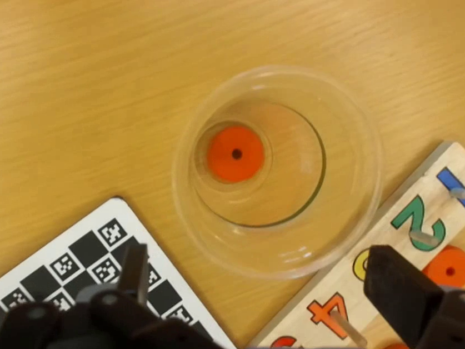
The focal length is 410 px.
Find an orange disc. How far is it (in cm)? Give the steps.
Location: (236, 168)
Endpoints: (206, 163), (263, 144)
Size in pixels = sqrt((263 - 206)^2 + (163 - 144)^2) = 60 px
True size: about 4.1 cm
Distance from the camera = focal length * true size / size in pixels = 410 * 4.1 / 60 = 28.0 cm
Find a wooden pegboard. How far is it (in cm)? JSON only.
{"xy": [382, 236], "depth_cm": 29.1}
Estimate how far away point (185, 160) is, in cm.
27.9
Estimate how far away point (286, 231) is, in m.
0.296
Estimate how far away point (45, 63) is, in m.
0.261
